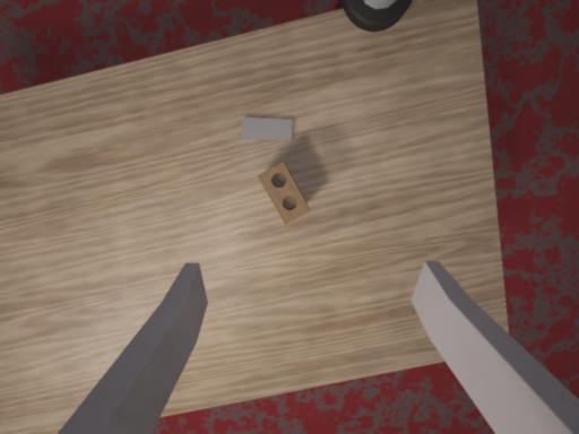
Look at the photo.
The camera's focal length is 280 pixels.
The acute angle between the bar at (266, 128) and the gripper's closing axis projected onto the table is 3 deg.
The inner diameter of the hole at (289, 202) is 1.8 centimeters.
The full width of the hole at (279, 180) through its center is 1.8 centimeters.
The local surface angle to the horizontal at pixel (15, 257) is 0 deg.
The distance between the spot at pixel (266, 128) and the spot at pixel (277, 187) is 9.7 centimeters.
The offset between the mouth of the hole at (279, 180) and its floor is 1.6 centimeters.
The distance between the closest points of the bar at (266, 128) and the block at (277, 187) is 2.9 centimeters.
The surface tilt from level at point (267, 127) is 0 deg.
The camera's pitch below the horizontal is 80 deg.
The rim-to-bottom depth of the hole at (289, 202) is 1.1 centimeters.
